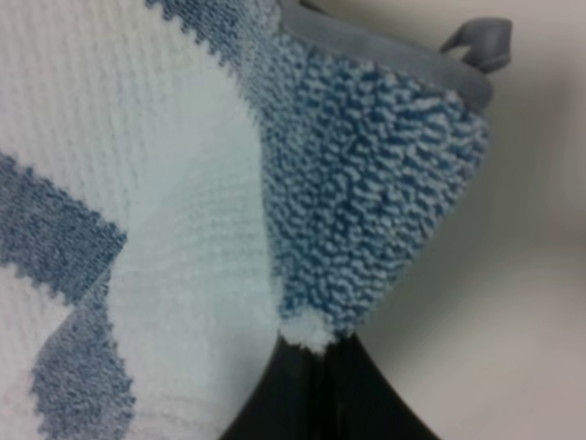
* **point (x=571, y=15) depth value:** 24.7cm
* **farthest of point (x=497, y=116) and point (x=522, y=399):** point (x=522, y=399)
* **nearer to lens (point (x=438, y=11) / point (x=461, y=373)):** point (x=438, y=11)
* **distance from point (x=497, y=116) to point (x=461, y=373):** 13.3cm
* **point (x=571, y=15) distance from point (x=522, y=399):** 19.1cm
